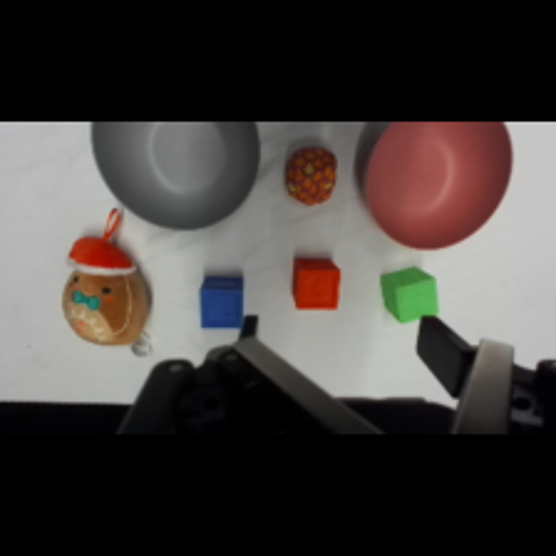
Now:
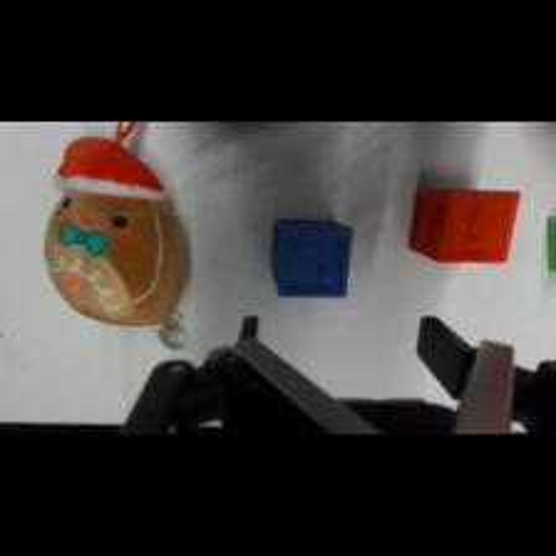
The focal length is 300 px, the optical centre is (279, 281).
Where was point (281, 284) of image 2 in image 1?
[203, 320]
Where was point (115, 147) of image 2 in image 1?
[103, 243]
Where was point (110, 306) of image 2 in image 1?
[101, 337]
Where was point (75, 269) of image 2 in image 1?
[81, 316]
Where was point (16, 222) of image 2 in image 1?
[40, 278]
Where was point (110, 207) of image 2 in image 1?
[101, 282]
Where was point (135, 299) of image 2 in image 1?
[115, 332]
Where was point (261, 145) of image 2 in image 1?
[194, 234]
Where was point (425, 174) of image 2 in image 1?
[299, 251]
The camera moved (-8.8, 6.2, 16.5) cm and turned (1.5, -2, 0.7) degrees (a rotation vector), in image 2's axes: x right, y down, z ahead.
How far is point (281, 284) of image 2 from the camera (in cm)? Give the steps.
Same point in image 1: (203, 320)
Lens distortion: small
With the camera's turn undone = (203, 320) rotated by (-1.5, 2, -0.7) degrees = (214, 329)
Disparity in x = 214 − 281 = -67 px
Pixels from centre = 214 − 279 = -65 px
Depth = (focal length × move right − pixels from centre × move ahead) ÷ disparity = (300 × (-8.8) − (-65) × 16.5) ÷ (-67) = (-2640 − (-1072.5)) ÷ (-67) = -1567.5 ÷ (-67) = 23.4 cm
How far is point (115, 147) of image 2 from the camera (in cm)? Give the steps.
Same point in image 1: (103, 243)
Lens distortion: small
With the camera's turn undone = (103, 243) rotated by (-1.5, 2, -0.7) degrees = (117, 254)
Disparity in y = 254 − 147 = 107 px
Pixels from centre = 254 − 281 = -27 px
Depth = (focal length × move down − pixels from centre × move ahead) ÷ disparity = (300 × 6.2 − (-27) × 16.5) ÷ 107 = (1860 − (-445.5)) ÷ 107 = 2305.5 ÷ 107 = 21.5 cm
